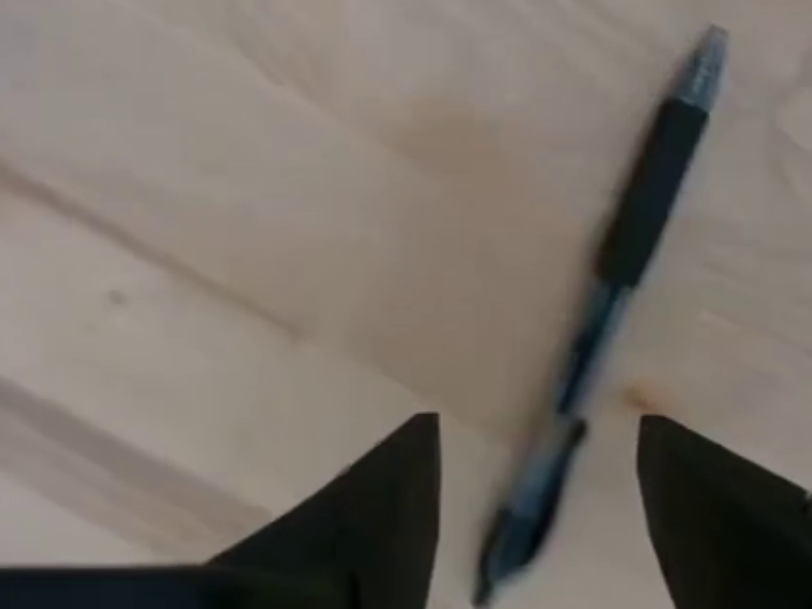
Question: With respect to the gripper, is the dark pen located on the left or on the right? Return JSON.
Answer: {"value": "right"}

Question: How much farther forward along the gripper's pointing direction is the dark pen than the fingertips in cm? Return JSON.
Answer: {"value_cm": 5.7}

